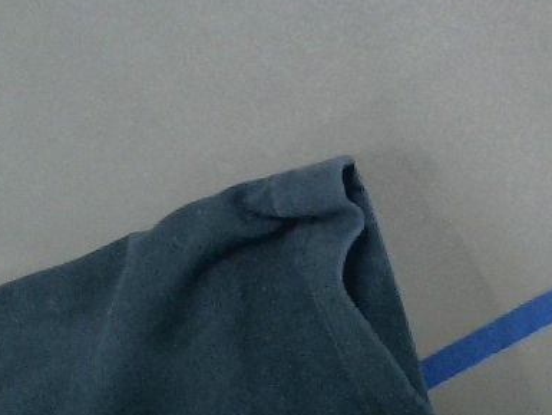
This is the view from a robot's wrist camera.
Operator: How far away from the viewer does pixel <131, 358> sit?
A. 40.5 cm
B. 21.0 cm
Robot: B.
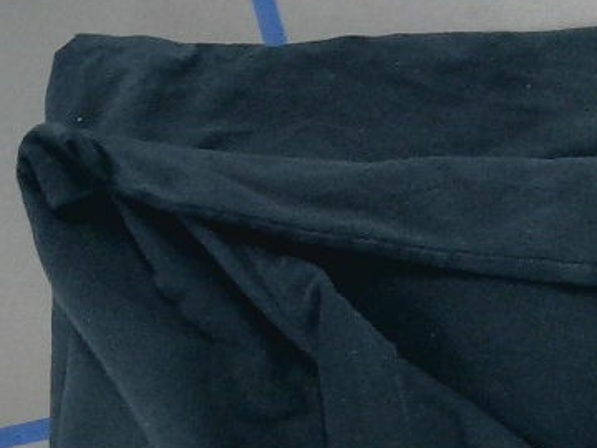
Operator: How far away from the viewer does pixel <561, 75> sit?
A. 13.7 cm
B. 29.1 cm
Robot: B.
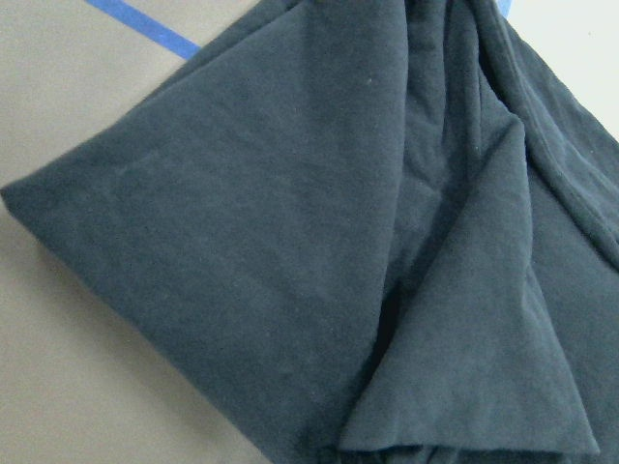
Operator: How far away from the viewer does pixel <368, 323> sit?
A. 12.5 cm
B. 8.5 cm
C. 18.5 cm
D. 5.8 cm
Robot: C.
